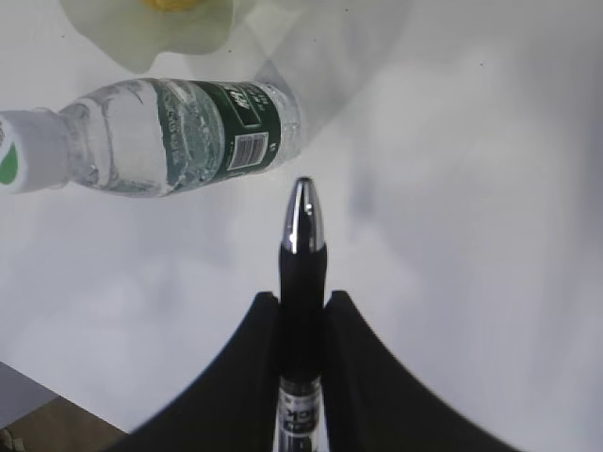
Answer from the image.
Okay, how far behind the spot at x=332, y=314 does the spot at x=543, y=14 sit? Roughly is fine. Don't use digits. Twelve centimetres
Who's closer to the camera, the spot at x=54, y=361 or the spot at x=150, y=211? The spot at x=150, y=211
Is the spot at x=29, y=286 less than 24 centimetres out from the lens? No
